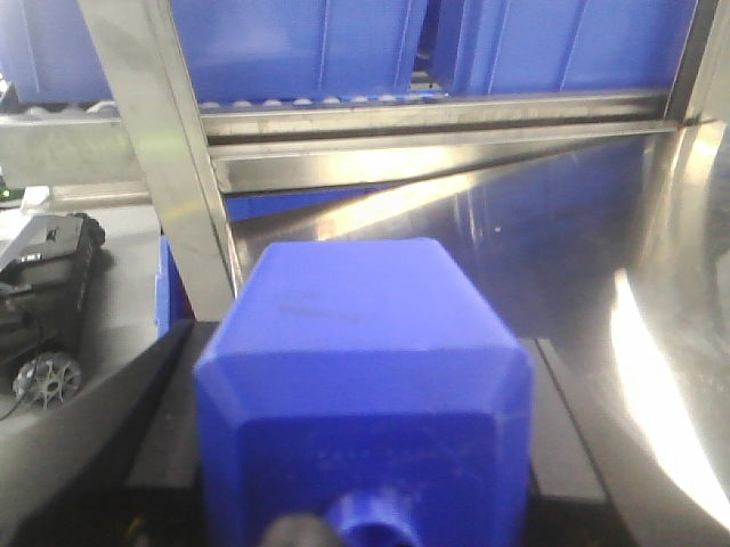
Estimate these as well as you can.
- what depth is pixel (252, 452) at
Measure in metres.
- Pixel (252, 452) sits about 0.067 meters away.
- between pixel (25, 482) and pixel (135, 35) which is further from camera
- It would be pixel (135, 35).
- how far away is pixel (616, 163) from the camera in this shot
Measure in metres.
- Pixel (616, 163) sits about 0.624 meters away.
